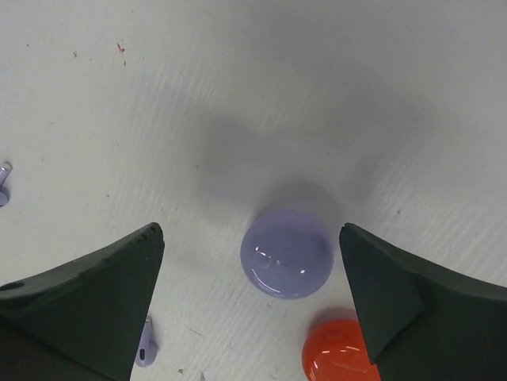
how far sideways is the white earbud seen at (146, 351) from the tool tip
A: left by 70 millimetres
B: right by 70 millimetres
A
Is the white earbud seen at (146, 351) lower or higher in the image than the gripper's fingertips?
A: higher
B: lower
B
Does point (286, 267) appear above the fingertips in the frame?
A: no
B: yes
A
